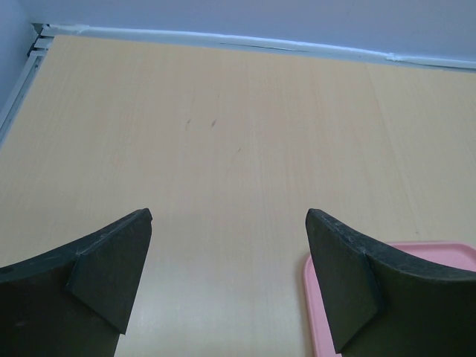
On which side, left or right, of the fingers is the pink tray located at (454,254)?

right

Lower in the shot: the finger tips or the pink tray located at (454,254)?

the pink tray located at (454,254)

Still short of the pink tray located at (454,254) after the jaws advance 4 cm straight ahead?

yes

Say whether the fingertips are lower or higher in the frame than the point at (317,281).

higher

